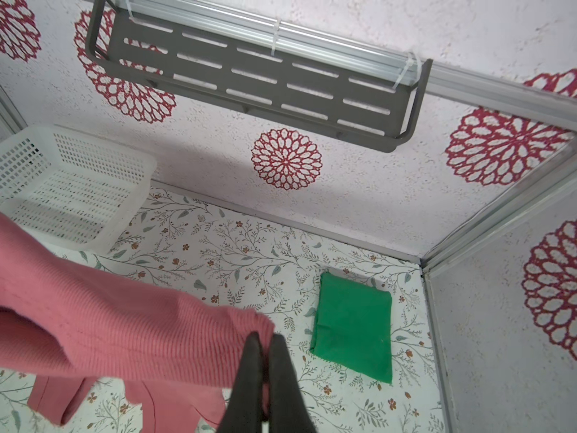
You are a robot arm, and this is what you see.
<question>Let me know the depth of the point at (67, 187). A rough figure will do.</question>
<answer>59 cm</answer>
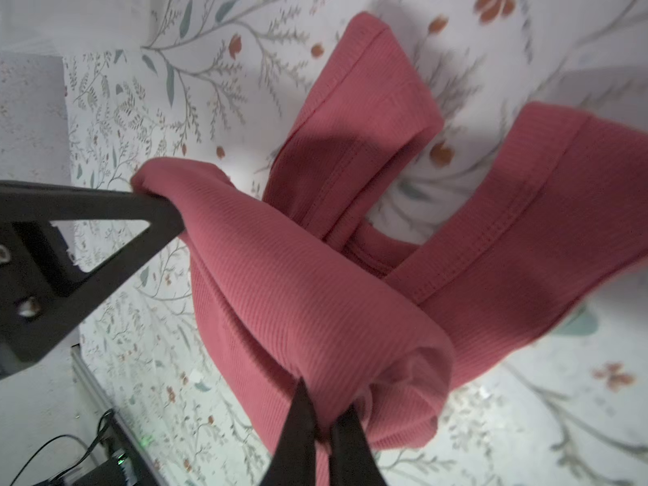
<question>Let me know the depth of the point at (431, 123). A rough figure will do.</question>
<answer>12 cm</answer>
